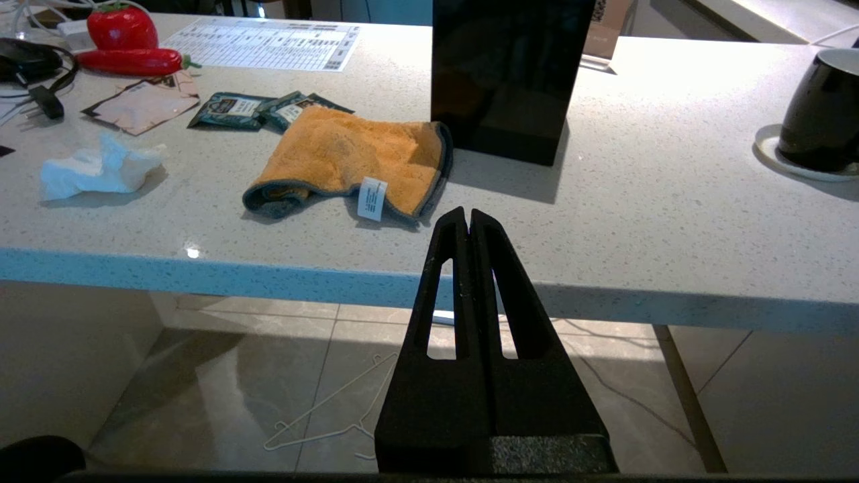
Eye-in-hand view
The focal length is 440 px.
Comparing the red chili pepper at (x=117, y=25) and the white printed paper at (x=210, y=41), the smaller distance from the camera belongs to the red chili pepper.
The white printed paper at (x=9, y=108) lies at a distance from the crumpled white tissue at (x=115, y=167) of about 0.27 m.
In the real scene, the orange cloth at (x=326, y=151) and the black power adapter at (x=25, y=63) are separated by 0.46 m, point to point.
